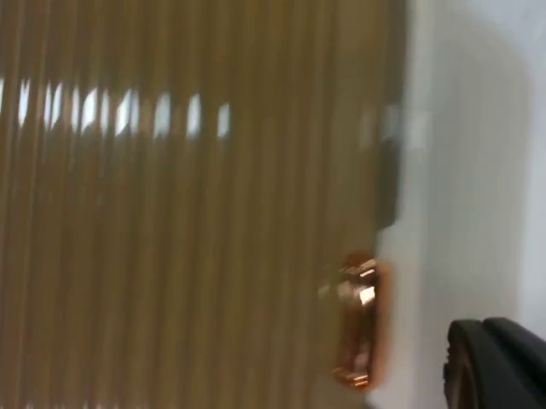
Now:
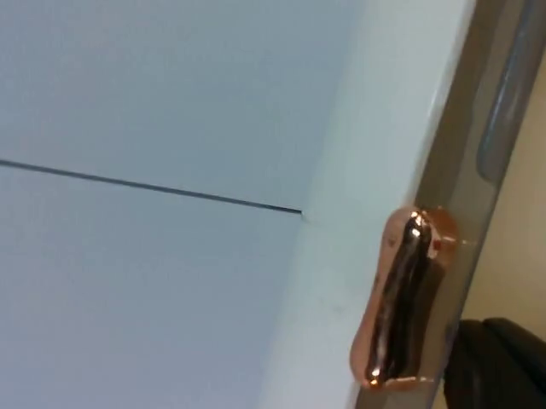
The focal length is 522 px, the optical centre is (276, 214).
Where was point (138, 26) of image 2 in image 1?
out of view
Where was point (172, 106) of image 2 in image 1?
out of view
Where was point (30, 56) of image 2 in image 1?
out of view
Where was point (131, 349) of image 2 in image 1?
out of view
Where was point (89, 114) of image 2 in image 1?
out of view
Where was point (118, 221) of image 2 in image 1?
out of view
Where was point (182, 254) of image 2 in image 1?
out of view
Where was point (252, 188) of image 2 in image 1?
out of view
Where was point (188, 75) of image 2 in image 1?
out of view
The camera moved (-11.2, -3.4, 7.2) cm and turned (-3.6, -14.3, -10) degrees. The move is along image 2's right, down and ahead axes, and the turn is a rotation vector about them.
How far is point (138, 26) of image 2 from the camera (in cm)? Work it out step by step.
Match in image 1: out of view, so can't triangulate
Depth ≈ 30.8 cm
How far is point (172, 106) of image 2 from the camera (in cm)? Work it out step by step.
Match in image 1: out of view, so can't triangulate
Depth ≈ 33.0 cm
